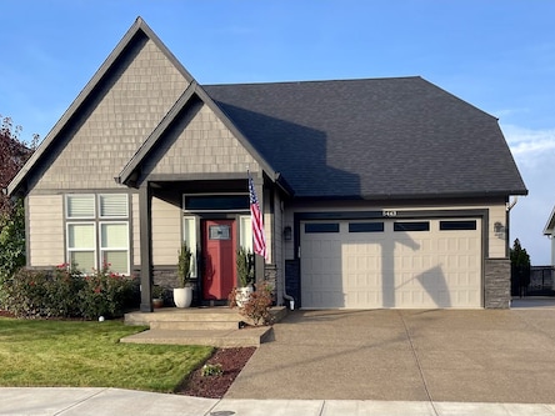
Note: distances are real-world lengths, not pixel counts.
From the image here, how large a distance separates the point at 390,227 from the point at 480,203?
2.41 metres

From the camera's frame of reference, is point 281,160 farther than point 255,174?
Yes

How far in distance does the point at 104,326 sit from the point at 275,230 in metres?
4.25

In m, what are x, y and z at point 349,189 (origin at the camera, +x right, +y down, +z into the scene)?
(1.91, -0.50, 13.68)

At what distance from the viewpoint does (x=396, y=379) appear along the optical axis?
730cm

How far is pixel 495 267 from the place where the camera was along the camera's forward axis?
13061 millimetres

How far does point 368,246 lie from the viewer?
13.7 metres

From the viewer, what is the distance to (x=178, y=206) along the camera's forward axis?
43.2ft

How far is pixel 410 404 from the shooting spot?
6280mm

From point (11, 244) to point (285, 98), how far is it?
29.8 feet

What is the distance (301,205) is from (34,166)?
272 inches

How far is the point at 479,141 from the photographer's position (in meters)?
14.5

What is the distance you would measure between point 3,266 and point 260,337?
8721 millimetres

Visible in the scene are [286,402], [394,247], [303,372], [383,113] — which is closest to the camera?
[286,402]

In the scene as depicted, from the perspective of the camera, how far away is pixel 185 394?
275 inches

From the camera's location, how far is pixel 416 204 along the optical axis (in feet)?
44.2

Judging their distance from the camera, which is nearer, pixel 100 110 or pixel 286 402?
pixel 286 402

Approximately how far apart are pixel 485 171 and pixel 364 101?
484cm

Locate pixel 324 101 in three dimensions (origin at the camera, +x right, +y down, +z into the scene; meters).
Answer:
(1.53, -3.45, 16.86)

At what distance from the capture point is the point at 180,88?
13.5 meters

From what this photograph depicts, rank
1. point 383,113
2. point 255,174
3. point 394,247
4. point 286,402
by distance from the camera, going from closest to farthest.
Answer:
point 286,402, point 255,174, point 394,247, point 383,113

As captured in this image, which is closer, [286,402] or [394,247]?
[286,402]

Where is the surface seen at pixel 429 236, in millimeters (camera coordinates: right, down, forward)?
(4001, 756, 13487)
